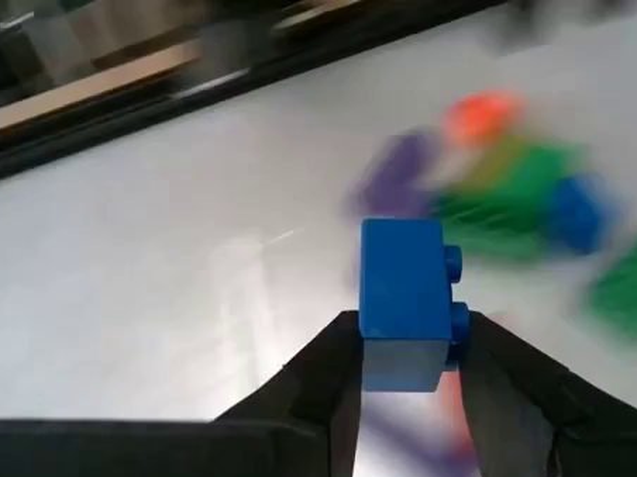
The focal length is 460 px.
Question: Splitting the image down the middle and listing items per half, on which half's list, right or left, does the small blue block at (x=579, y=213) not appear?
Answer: Left

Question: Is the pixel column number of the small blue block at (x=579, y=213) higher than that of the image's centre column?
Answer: Yes

